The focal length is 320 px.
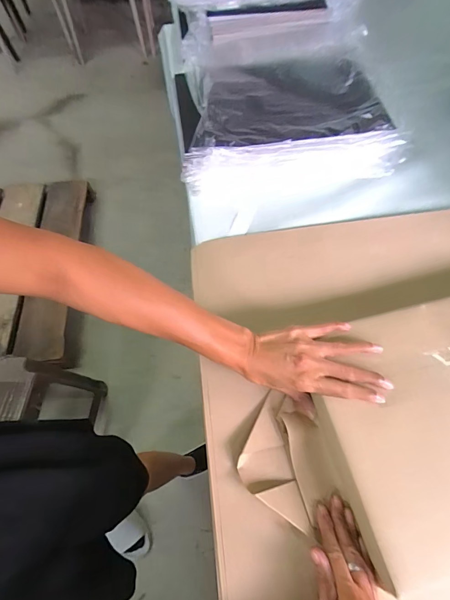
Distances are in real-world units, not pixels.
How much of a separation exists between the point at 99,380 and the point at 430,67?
141.0cm

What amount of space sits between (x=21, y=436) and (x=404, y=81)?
103.8cm

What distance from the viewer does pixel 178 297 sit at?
345mm

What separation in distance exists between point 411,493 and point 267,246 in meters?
0.367

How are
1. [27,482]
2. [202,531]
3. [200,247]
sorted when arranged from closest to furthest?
[27,482], [200,247], [202,531]

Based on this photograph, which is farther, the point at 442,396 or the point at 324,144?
the point at 324,144

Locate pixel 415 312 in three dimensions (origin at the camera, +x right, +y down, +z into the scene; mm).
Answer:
(233, 15, 389)

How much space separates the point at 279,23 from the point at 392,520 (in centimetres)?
91.8

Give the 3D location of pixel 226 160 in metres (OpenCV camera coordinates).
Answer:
(0.002, -0.238, 0.542)

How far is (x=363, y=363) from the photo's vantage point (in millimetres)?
365

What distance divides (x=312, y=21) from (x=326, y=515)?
0.897 m

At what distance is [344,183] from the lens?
58.2 cm

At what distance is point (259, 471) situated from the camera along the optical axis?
371 millimetres

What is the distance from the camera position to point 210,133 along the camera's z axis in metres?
0.544

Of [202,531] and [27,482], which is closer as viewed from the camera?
[27,482]

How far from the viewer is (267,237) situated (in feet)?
1.754

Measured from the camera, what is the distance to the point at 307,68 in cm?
62.7

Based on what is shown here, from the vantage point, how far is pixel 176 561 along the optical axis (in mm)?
1025

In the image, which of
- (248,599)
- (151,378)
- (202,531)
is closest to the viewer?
(248,599)

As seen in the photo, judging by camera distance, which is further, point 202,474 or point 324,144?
point 202,474

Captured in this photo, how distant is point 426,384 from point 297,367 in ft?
0.467

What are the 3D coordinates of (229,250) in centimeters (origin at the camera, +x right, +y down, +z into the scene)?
(0.8, -8.3, 53.4)

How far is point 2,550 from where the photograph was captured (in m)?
0.345
